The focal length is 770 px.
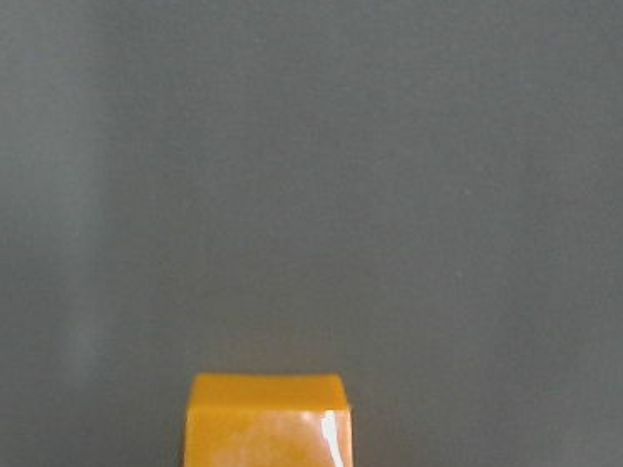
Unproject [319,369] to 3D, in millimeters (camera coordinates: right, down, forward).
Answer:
(2, 29, 166)

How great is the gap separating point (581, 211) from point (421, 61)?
0.046 metres

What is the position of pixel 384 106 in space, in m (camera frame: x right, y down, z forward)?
(0.015, -0.026, 0.158)

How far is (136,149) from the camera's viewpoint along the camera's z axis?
15.6cm

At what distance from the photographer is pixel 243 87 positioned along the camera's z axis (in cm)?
15.6

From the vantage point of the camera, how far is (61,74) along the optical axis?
153mm

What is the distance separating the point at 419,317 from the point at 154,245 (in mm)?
58

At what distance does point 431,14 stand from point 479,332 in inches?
2.64

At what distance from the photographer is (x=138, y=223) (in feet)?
0.520

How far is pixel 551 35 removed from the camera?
15.8 centimetres

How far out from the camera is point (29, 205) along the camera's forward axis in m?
0.156

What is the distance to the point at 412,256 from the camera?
0.164 metres

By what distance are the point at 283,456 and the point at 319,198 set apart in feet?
0.172

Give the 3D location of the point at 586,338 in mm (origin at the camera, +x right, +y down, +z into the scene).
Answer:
(59, 22, 169)

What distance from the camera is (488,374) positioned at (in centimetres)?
16.9

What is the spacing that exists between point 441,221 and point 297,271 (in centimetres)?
3.2

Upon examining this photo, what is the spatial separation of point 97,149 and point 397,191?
0.204 ft

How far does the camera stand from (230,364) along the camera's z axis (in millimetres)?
165
